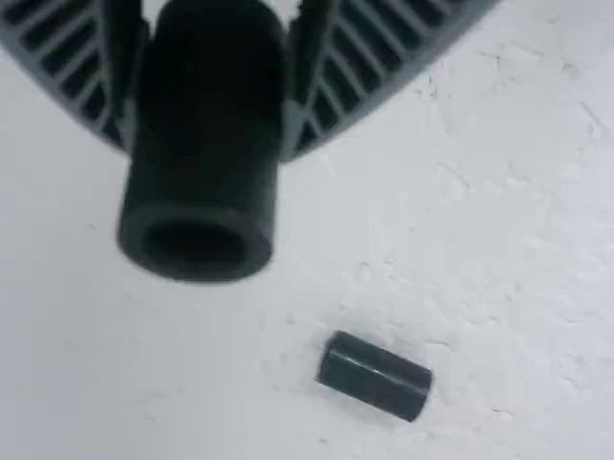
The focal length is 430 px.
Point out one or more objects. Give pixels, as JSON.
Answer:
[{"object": "black sleeve", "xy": [200, 191]}]

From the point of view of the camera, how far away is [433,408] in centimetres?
25.4
